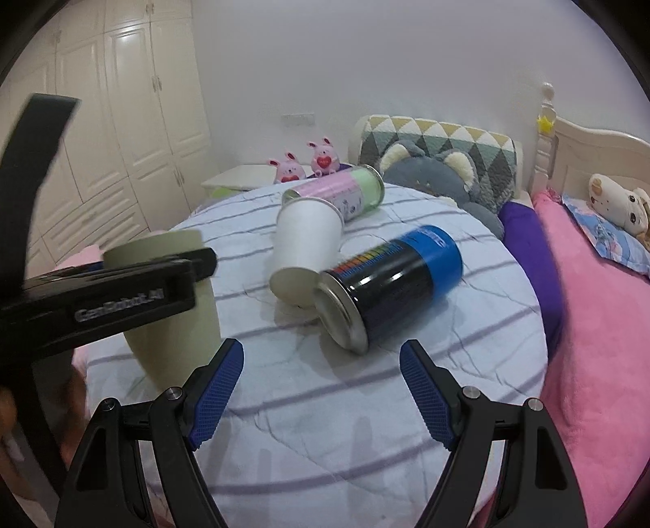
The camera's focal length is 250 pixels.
What's the camera's distance to the point at 401,137, in cm? Number only. 84.9
The point at 148,141: how much farther than the pale blue striped cloth at 325,406, in cm? Number only. 110.8
How far back from the lens is the point at 191,331, in cm? Number only. 13.8
How far does the pale blue striped cloth at 325,406 sit from the point at 148,141, in cm? Number only. 195.3
What's the distance to the tipped white paper cup at 305,252 from the camera position, in cm? Number only. 19.9
How much is the distance from the point at 338,122 to the tipped white paper cup at 305,252, in cm? Number only. 121.4
From where this photo was taken, how far away is the point at 427,343, in cm? Number only. 17.2
